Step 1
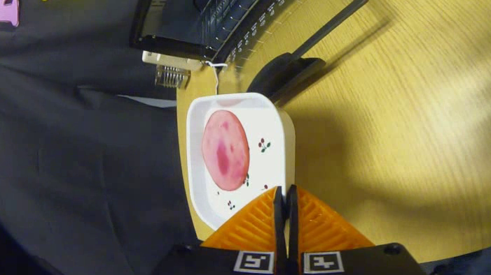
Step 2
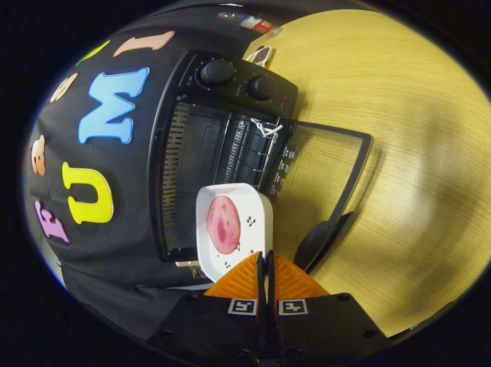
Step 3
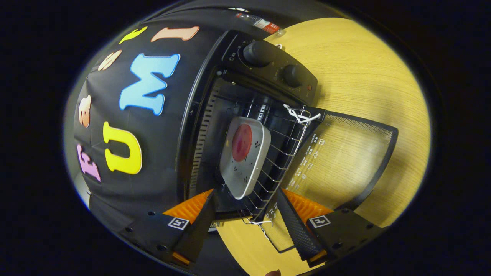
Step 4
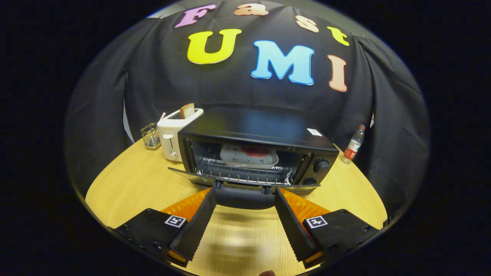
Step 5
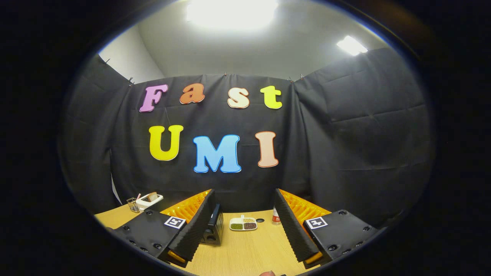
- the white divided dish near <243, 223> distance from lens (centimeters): 58.1
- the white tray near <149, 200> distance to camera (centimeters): 48.8
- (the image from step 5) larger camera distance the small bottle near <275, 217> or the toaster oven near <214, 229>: small bottle
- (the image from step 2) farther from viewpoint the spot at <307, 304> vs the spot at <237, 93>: spot at <237, 93>
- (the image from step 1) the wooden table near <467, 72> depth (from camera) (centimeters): 9.7
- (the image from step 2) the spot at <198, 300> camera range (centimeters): 6.2
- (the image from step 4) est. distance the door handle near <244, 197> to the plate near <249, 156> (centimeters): 17.5
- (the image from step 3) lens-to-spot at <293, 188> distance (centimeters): 19.8
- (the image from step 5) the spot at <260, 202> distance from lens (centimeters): 86.7
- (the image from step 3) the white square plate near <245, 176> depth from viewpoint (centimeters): 18.5
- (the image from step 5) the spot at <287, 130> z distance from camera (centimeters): 103.6
